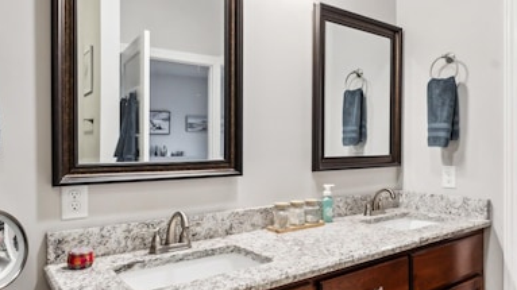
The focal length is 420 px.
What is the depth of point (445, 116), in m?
2.260
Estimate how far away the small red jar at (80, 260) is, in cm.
133.5
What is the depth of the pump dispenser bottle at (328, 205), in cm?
209.7
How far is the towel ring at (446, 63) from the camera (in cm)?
233.4
